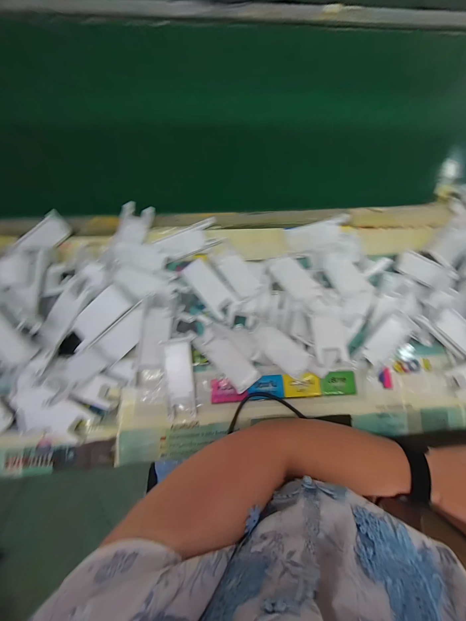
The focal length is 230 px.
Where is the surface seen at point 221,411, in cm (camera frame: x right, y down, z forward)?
(-1.6, 14.1, 31.6)

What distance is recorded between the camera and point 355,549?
18.6cm

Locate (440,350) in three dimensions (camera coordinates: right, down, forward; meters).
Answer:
(0.310, 0.060, 0.339)

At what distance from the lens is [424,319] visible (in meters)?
0.316

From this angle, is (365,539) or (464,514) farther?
(464,514)

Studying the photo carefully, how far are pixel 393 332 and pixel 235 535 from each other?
1.029 ft

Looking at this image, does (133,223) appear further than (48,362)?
Yes

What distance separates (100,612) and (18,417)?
0.267 metres

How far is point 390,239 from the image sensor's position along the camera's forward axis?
0.362 m

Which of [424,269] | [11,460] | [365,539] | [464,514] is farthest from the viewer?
[424,269]

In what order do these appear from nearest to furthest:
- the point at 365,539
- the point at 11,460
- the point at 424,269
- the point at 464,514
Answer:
the point at 365,539 < the point at 464,514 < the point at 11,460 < the point at 424,269

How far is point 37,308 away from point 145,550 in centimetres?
29.5

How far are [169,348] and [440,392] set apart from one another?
0.395 meters

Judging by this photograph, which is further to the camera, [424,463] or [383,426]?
[383,426]

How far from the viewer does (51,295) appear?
1.015ft

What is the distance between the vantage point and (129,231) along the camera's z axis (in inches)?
12.85

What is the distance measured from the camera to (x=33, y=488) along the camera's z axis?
2.950ft

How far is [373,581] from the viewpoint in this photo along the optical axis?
0.557 feet

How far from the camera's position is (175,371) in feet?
1.018

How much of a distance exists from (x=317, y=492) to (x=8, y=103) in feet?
2.715

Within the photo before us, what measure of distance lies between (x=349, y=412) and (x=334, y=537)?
0.515 feet

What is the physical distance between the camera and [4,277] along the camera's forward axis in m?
0.297

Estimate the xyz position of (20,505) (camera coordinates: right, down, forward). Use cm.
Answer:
(-81.6, 74.9, 87.1)
